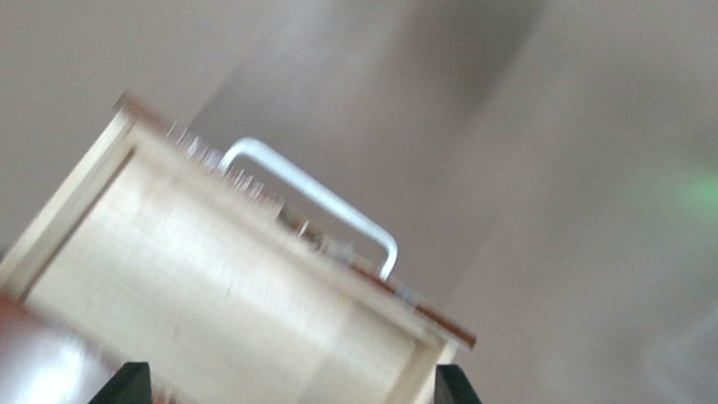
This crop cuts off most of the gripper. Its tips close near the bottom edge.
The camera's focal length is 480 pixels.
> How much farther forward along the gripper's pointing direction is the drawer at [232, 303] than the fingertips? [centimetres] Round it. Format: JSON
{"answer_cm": 24}
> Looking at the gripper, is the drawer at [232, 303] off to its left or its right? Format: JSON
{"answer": "left"}
